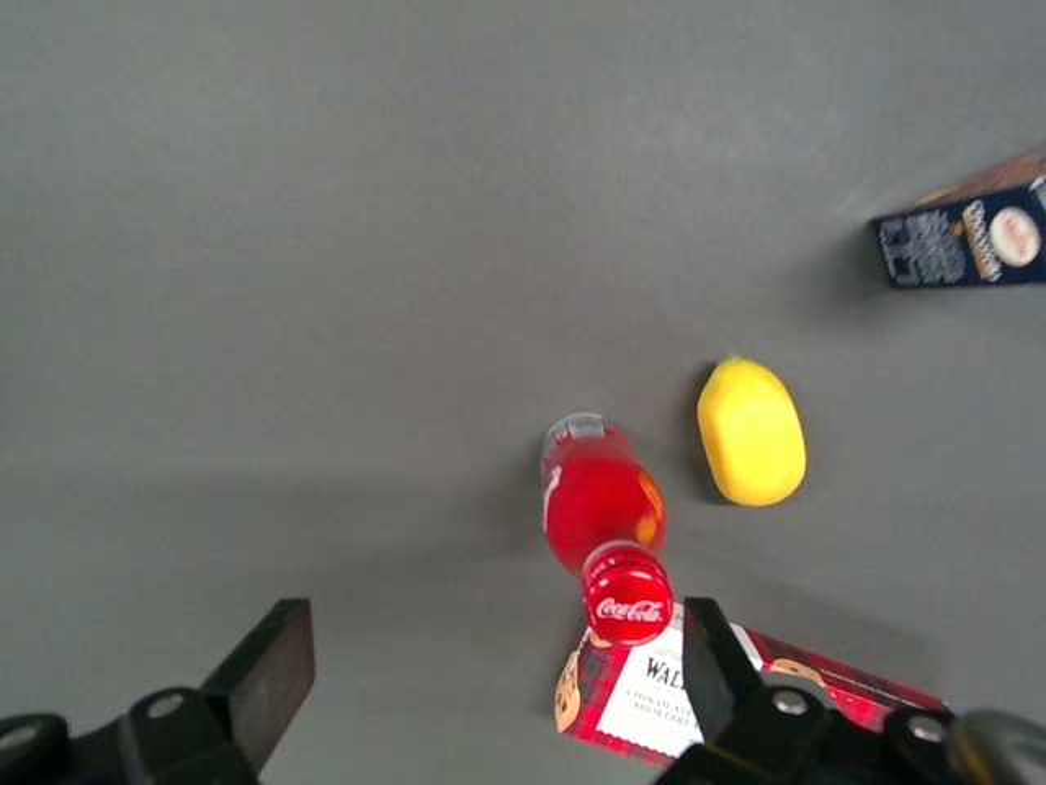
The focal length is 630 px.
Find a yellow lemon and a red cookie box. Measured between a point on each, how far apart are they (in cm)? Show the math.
Yellow lemon: at (750, 432), depth ≈ 32.8 cm
Red cookie box: at (651, 695), depth ≈ 35.6 cm
Gap in the image plane ≈ 15.8 cm
Depth gap = 35.6 - 32.8 = 2.8 cm
Straight-line distance = √(gap in the image plane² + depth gap²) = √(15.8² + 2.8²) = 16.0 cm
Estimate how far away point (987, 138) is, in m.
0.351
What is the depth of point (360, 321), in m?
0.362
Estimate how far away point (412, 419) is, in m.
0.371
